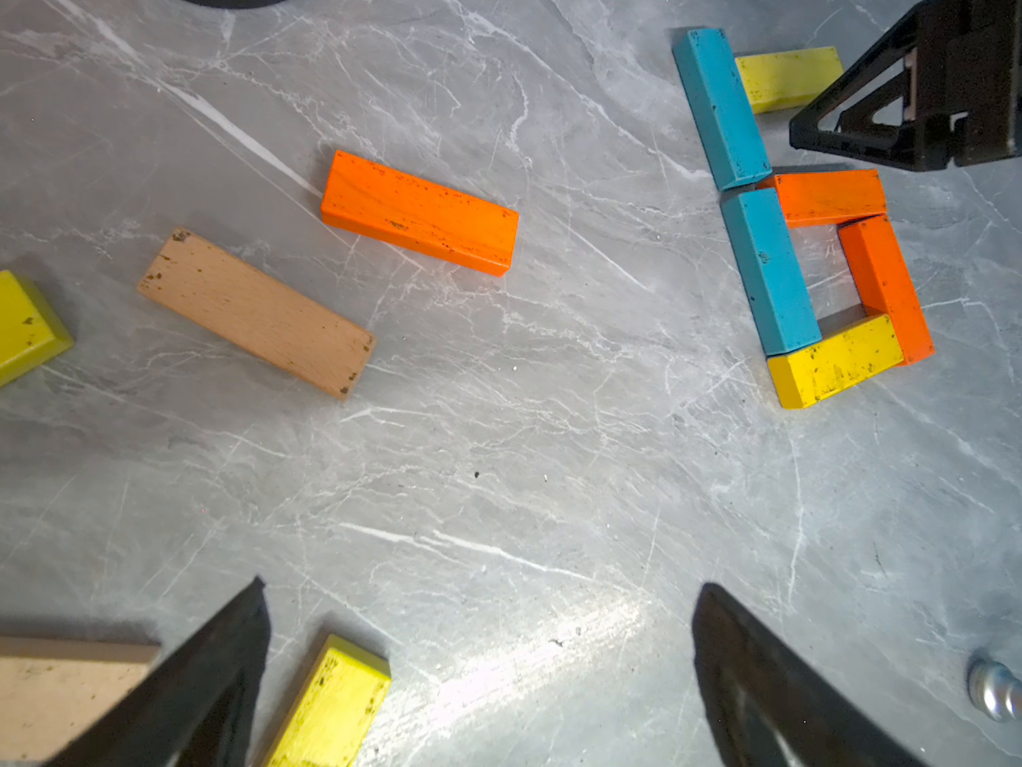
gripper aperture needed for the rectangle @ (198, 281)? Roughly is fine. Reply in plain English.
Just about 3 cm.
Please tell me whether the orange block @ (384, 204) or the yellow block @ (823, 368) is farther from the camera. Reply in plain English.
The farther one is the yellow block.
Please work out how wide the orange block @ (384, 204) is. Roughly is fine. Reply in plain English.
Close to 3 cm.
Quick question, how long is the orange block @ (384, 204)? Roughly is fine. Reply in plain English.
I'd put the orange block @ (384, 204) at 9 cm.
